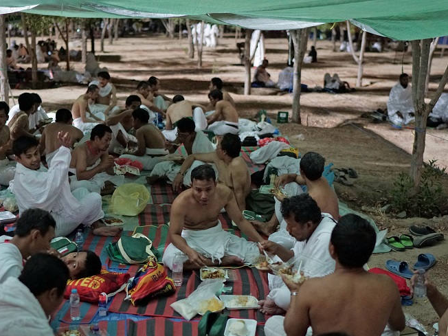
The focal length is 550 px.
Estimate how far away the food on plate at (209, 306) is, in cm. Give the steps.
Edge pixels: (198, 311), (224, 306)
Actual span ≈ 23.5 cm
Span in the image = √((224 - 198)² + (311 - 306)²) = 26 px
Distance from the camera = focal length · actual span / span in the image = 550 · 23.5 / 26 = 497.1 cm
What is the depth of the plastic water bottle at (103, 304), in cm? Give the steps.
Edge pixels: (103, 292), (103, 317)
Actual span ≈ 21.4 cm
Span in the image = 317 - 292 = 25 px
Distance from the camera = focal length · actual span / span in the image = 550 · 21.4 / 25 = 470.8 cm
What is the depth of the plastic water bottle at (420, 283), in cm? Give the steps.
Edge pixels: (417, 269), (420, 298)
Actual span ≈ 19.2 cm
Span in the image = √((420 - 417)² + (298 - 269)²) = 29 px
Distance from the camera = focal length · actual span / span in the image = 550 · 19.2 / 29 = 364.1 cm
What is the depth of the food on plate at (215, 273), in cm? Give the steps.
Edge pixels: (199, 273), (227, 273)
Actual span ≈ 27.3 cm
Span in the image = 227 - 199 = 28 px
Distance from the camera = focal length · actual span / span in the image = 550 · 27.3 / 28 = 536.2 cm
